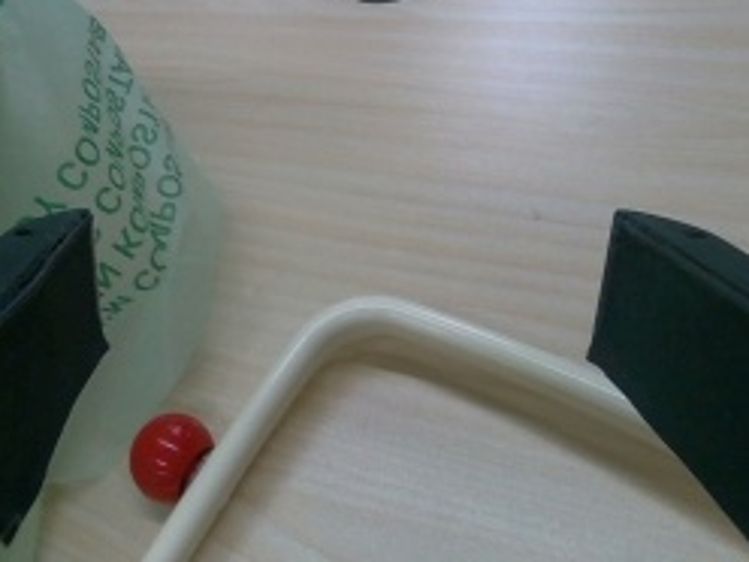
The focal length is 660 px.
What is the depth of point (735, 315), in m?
0.071
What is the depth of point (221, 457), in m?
0.190
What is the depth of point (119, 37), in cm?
37.0
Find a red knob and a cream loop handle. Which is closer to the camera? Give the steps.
Red knob: at (167, 454), depth ~ 18.4 cm
Cream loop handle: at (433, 339), depth ~ 20.8 cm
Depths: 18.4 < 20.8
Closer to the camera: red knob
